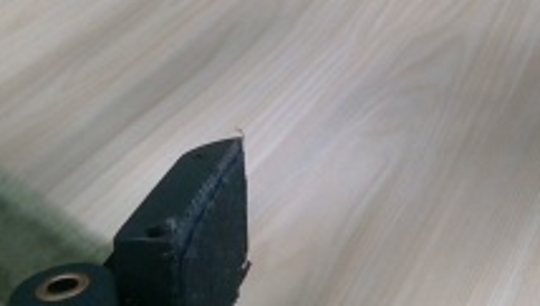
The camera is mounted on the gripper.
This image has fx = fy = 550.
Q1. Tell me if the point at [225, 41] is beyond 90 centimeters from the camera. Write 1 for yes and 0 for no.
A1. 0

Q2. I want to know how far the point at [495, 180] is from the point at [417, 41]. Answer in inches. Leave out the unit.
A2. 4.8

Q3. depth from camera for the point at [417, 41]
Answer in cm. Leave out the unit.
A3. 37.7

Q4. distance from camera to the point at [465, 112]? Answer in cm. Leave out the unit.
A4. 33.7

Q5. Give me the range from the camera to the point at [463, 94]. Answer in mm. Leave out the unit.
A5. 346

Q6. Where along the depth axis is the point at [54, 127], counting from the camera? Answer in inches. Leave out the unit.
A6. 13.3

